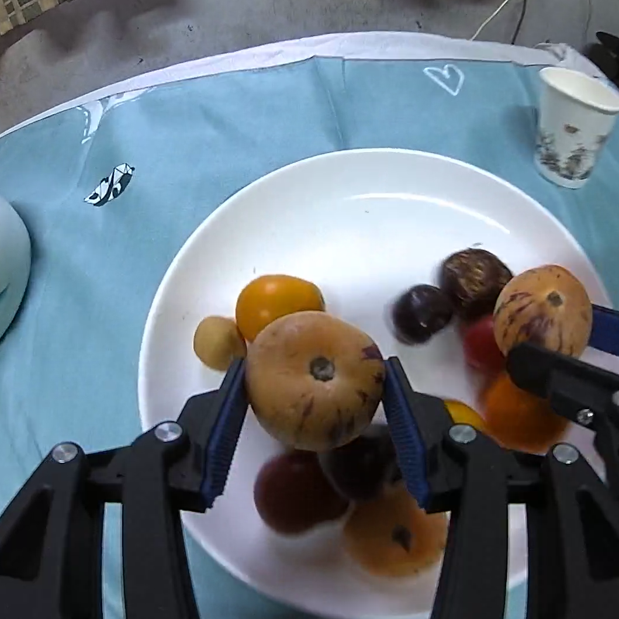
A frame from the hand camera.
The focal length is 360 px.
From the camera's viewpoint, should the paper cup be moved right or left to close the sideways gap to the red tomato seen at (480, 351)? left
If you counted objects on each side of the photo's vertical midline, which side's count, right or left, would include the larger dark fruit seen at (422, 311)? right
Sweeping a vertical line from the image's left edge toward its right, would it reach the larger dark fruit seen at (422, 311) before the paper cup? yes
